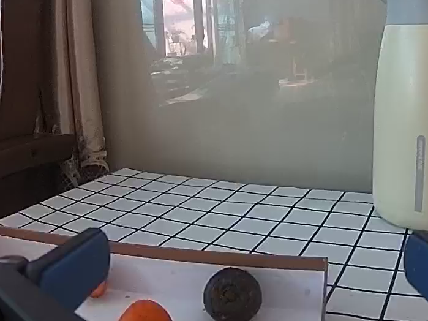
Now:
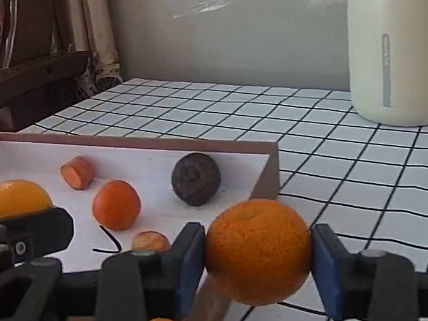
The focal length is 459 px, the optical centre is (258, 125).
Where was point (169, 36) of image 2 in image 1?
[165, 126]
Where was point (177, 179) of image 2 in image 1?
[212, 299]
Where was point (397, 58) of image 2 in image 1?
out of view
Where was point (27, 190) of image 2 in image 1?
out of view
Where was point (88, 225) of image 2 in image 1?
out of view
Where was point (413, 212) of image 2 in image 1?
out of view
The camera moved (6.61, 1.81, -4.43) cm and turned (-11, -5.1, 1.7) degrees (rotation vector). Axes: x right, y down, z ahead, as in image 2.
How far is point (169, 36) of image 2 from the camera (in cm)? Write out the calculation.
Same point in image 1: (165, 126)
Lens distortion: small
With the camera's turn undone = (165, 126) rotated by (11, 5.1, -1.7) degrees = (205, 40)
Disparity in x = 205 - 169 = 36 px
Pixels from centre = 205 - 258 = -53 px
Depth = (focal length * move right - pixels from centre * move ahead) / disparity = (459 * 6.61 - (-53) * (-4.43)) / 36 = (3033.99 - 234.79) / 36 = 2799.2 / 36 = 77.8 cm
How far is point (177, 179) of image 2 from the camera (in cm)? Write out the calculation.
Same point in image 1: (212, 299)
Lens distortion: too large to triangulate
Estimated depth ≈ 37.8 cm
